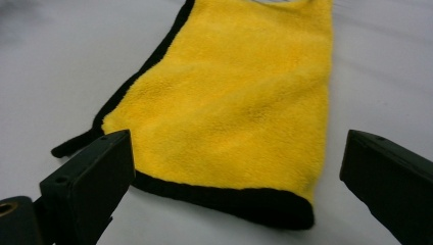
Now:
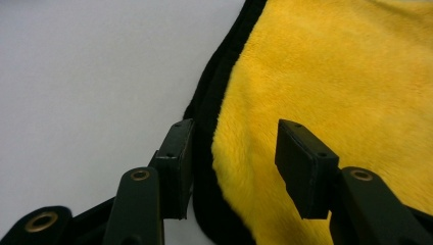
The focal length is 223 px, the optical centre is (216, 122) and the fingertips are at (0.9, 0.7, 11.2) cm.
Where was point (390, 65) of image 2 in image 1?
[276, 46]
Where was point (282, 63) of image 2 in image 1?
[196, 56]
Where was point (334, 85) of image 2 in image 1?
[234, 65]
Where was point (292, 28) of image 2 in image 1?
[206, 31]
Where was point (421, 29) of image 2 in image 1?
[300, 19]
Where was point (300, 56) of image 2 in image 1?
[210, 49]
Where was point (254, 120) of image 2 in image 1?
[170, 95]
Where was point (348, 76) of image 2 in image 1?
[244, 57]
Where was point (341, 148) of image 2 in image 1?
[229, 103]
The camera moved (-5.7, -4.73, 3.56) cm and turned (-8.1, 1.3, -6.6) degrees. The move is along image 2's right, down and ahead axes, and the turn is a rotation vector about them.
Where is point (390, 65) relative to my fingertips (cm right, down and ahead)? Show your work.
In image 1: (276, 46)
Lens distortion: small
Without the rotation = (276, 46) rotated by (8.1, -1.3, 6.6) degrees = (285, 17)
Shift in x = 285 - 390 = -105 px
Pixels from centre = 285 - 216 = 69 px
Depth = (focal length * move right - pixels from centre * move ahead) / shift = (223 * (-5.7) - 69 * 3.56) / (-105) = (-1271.1 - 245.64) / (-105) = -1516.74 / (-105) = 14.4 cm
Right of the camera ≈ 11.4 cm
Down from the camera ≈ -3.7 cm
From the fingertips = (right, down, depth) - fingertips = (11.4, -3.7, 14.4) - (0.9, 0.7, 11.2) = (10.5, -4.4, 3.2) cm
Would the fingertips close on that exact spot? no
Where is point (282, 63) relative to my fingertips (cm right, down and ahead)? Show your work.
In image 1: (196, 56)
Lens distortion: small
Without the rotation = (196, 56) rotated by (8.1, -1.3, 6.6) degrees = (200, 18)
Shift in x = 200 - 282 = -82 px
Pixels from centre = 200 - 216 = -16 px
Depth = (focal length * move right - pixels from centre * move ahead) / shift = (223 * (-5.7) - (-16) * 3.56) / (-82) = (-1271.1 - (-56.96)) / (-82) = -1214.14 / (-82) = 14.8 cm
Right of the camera = (x - centre x) * depth / focal length = (282 - 216) * 14.8 / 223 = 4.4 cm
Down from the camera = (y - centre y) * depth / focal length = (63 - 122) * 14.8 / 223 = -3.9 cm
From the fingertips = (right, down, depth) - fingertips = (4.4, -3.9, 14.8) - (0.9, 0.7, 11.2) = (3.5, -4.6, 3.6) cm
Would the fingertips close on that exact spot? no
